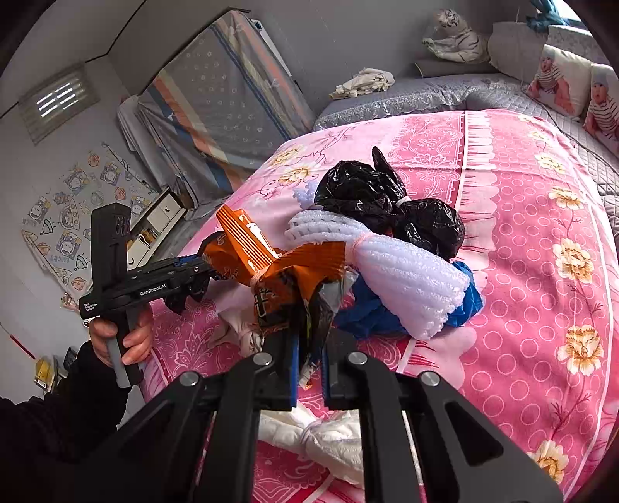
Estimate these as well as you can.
Question: Could you tell me how far apart the spot at <328, 423> and the spot at <187, 132> really are in cm?
Answer: Around 260.7 cm

Question: Of the spot at <468, 178> and the spot at <186, 135>, which one is farther from the camera?
Answer: The spot at <186, 135>

Question: What's the range from the camera to the spot at <187, 132> in cm?
Answer: Around 198.2 cm

Question: What's the z-distance of the spot at <139, 271> from the camera in cm?
Answer: Around 23.2 cm

Question: Guess how far the spot at <358, 401> is from the lens. In cm, please.
Answer: Around 6.5 cm

